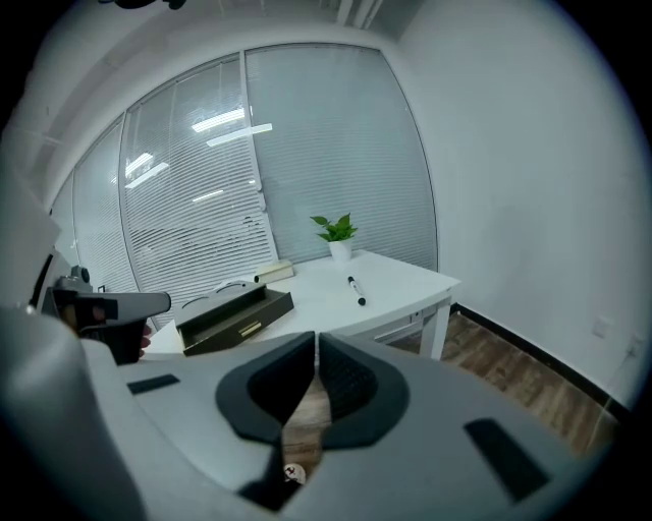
> Which one is less deep in the scene, pixel (360, 125) or pixel (414, 274)?
A) pixel (360, 125)
B) pixel (414, 274)
B
> Not the pixel distance, the real one: how far is pixel (360, 125) from pixel (414, 274)?
A) 35.6in
B) 11.4in
C) 20.1in
A
> Of the two, pixel (396, 246) and pixel (338, 298), which one is farther back?
A) pixel (338, 298)
B) pixel (396, 246)
B
